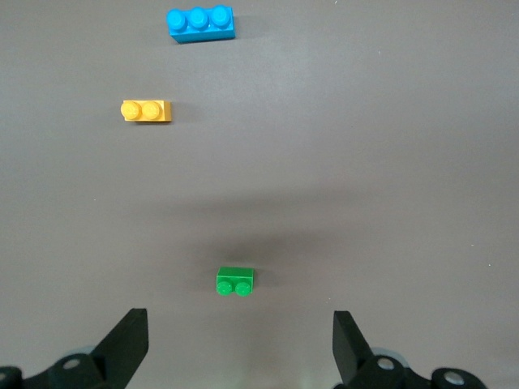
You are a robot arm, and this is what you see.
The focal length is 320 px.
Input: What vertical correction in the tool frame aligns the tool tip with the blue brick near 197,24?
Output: up: 280 millimetres
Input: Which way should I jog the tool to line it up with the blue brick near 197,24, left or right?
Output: left
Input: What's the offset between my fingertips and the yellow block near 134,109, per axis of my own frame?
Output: left: 181 millimetres, then up: 167 millimetres, then forward: 318 millimetres
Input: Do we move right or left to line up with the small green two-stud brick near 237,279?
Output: left
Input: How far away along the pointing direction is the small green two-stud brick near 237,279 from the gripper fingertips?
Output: 364 millimetres
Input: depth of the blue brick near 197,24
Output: 438 millimetres
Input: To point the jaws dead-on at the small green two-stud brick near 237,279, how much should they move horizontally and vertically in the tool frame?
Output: left: 33 millimetres, then down: 110 millimetres
